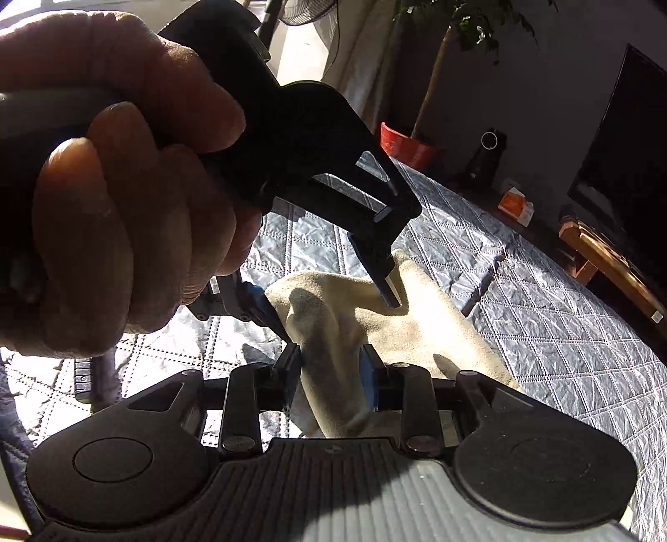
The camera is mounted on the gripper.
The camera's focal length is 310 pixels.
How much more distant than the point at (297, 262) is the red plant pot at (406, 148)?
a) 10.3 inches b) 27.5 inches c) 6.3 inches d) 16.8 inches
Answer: b
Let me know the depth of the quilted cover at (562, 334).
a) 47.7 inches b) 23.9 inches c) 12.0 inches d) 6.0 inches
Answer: c
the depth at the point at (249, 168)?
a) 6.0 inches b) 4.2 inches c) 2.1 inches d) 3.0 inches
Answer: b
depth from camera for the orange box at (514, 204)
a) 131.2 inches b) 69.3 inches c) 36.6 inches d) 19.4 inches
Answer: c
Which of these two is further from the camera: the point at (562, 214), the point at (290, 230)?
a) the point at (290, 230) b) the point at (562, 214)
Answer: b
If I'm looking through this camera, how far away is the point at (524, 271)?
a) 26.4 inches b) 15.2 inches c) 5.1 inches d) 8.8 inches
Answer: b
